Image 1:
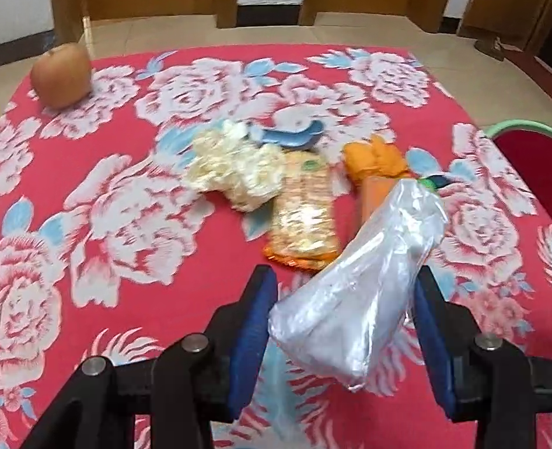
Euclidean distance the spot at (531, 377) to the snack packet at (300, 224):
181 millimeters
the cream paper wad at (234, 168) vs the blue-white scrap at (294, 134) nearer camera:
The cream paper wad
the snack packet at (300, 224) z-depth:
231 millimeters
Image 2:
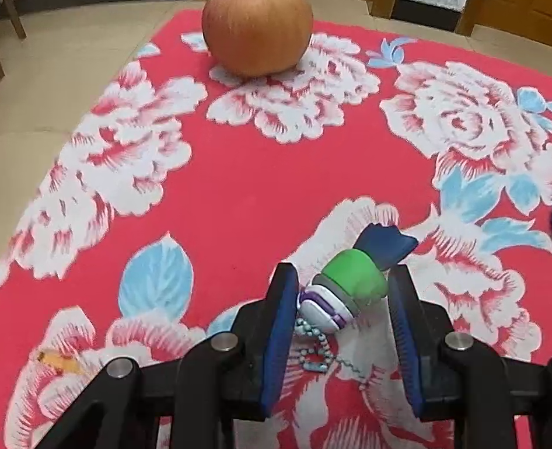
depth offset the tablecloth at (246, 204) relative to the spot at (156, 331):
35 millimeters
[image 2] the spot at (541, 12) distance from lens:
1411 millimeters
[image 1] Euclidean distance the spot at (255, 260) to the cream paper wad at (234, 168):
61 millimeters
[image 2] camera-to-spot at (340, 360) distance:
125 millimeters
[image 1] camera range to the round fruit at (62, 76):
287 millimeters
